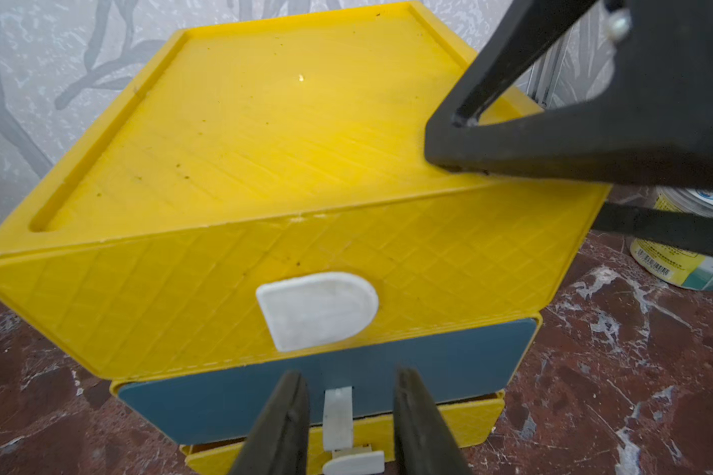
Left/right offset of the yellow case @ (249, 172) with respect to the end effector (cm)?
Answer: Something like 3.5 centimetres to the left.
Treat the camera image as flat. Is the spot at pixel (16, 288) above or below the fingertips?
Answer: In the camera image, the spot at pixel (16, 288) is above the fingertips.
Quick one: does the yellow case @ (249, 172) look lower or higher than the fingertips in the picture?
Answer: The yellow case @ (249, 172) is higher in the picture.
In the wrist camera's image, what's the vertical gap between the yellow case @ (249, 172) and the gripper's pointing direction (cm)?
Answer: Target offset 4.0 centimetres up.
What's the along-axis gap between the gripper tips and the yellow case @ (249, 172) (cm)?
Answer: 4.8 centimetres or so.
